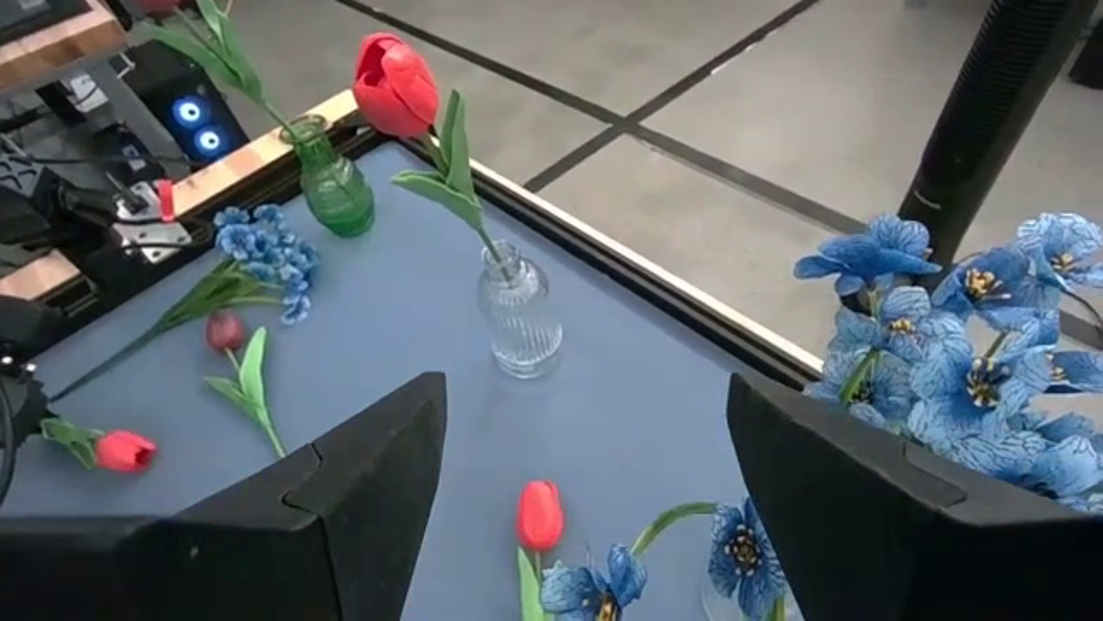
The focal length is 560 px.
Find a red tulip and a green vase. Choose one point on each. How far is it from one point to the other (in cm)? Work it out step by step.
Red tulip: at (392, 85), depth ≈ 22.7 cm
Green vase: at (338, 195), depth ≈ 60.9 cm
Difference in the image plane ≈ 16.7 cm
Depth difference = 60.9 - 22.7 = 38.2 cm
Straight-line distance = √(difference in the image plane² + depth difference²) = √(16.7² + 38.2²) = 41.7 cm
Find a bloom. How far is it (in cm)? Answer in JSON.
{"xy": [745, 566], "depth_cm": 14.7}
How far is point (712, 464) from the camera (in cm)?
42.8
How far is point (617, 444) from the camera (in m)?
0.451
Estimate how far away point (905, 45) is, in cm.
219.9
